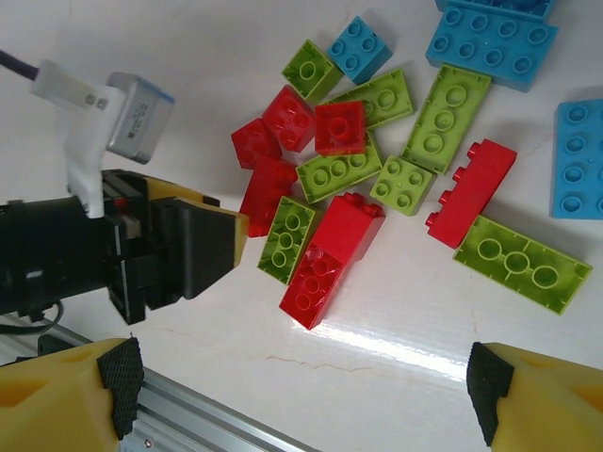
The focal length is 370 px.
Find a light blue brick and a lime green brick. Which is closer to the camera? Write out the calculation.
Light blue brick: at (359, 51), depth: about 25.3 cm
Lime green brick: at (534, 270), depth: about 20.9 cm
Depths: 20.9 < 25.3
Answer: lime green brick
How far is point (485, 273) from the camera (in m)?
0.221
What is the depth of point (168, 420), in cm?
40.2
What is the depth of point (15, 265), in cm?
17.8
